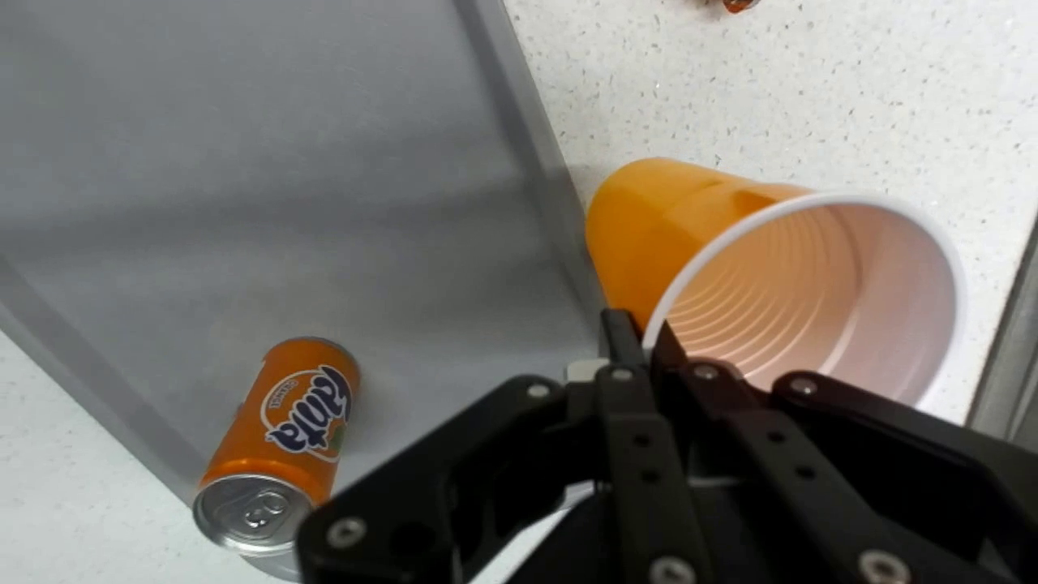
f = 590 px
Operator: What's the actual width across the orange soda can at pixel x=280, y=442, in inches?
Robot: 2.2 inches or so.
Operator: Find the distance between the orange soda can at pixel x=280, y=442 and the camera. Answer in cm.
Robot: Its depth is about 27.0 centimetres.
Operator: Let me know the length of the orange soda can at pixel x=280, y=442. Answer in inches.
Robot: Best guess, 4.5 inches.
